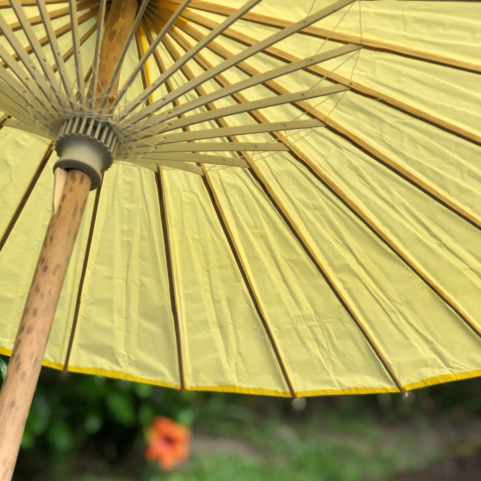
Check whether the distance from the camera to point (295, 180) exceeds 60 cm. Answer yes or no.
Yes
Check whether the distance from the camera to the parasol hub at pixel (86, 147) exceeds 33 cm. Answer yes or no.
Yes
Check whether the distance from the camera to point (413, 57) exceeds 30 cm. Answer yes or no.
Yes
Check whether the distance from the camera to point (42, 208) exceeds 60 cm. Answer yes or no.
Yes
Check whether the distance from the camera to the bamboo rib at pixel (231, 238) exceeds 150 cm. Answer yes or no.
No
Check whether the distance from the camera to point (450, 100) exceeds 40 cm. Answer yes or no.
Yes
